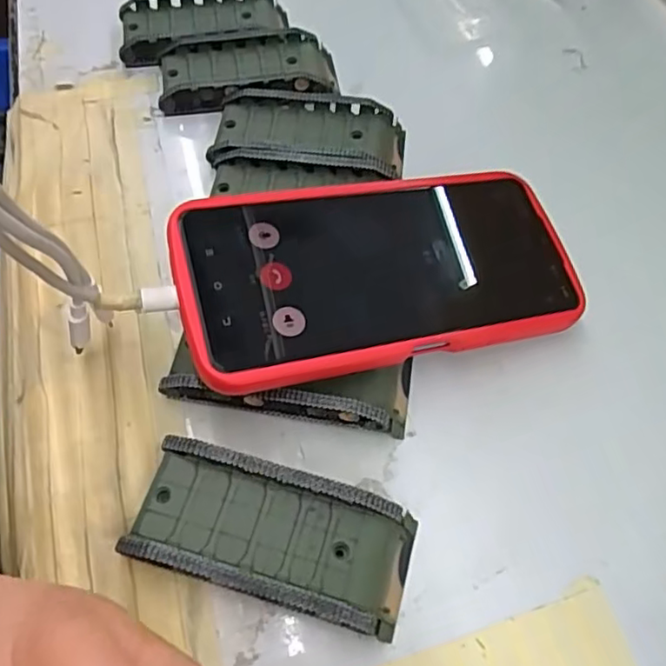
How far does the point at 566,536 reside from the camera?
0.767ft

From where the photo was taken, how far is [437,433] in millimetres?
253

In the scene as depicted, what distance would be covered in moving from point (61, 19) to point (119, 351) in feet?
1.45

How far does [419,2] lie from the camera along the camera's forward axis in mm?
510

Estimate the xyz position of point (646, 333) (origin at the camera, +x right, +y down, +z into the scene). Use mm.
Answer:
(174, 0, 343)

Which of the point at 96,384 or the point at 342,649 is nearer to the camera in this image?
the point at 342,649

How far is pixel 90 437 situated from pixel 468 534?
0.15 m

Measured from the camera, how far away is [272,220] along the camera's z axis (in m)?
0.25

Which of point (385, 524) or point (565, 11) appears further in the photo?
point (565, 11)

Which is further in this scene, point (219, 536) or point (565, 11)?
point (565, 11)

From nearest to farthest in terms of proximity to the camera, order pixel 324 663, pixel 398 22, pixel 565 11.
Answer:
pixel 324 663, pixel 565 11, pixel 398 22

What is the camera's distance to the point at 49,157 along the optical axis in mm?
325

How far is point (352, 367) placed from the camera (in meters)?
0.23

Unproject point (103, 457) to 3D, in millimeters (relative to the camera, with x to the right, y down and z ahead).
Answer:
(-86, 47, 233)

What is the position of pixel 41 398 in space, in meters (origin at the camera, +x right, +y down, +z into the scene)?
(-0.117, 0.026, 0.247)

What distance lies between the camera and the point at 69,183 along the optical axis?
0.997 feet

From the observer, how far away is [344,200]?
0.27 meters

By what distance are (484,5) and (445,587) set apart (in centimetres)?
42.6

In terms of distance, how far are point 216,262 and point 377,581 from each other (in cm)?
13.0

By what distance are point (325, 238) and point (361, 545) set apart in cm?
12.0

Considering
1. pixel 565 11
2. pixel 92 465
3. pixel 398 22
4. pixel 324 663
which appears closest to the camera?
pixel 324 663

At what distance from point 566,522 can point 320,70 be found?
0.26 meters

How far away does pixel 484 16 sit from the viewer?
1.543ft
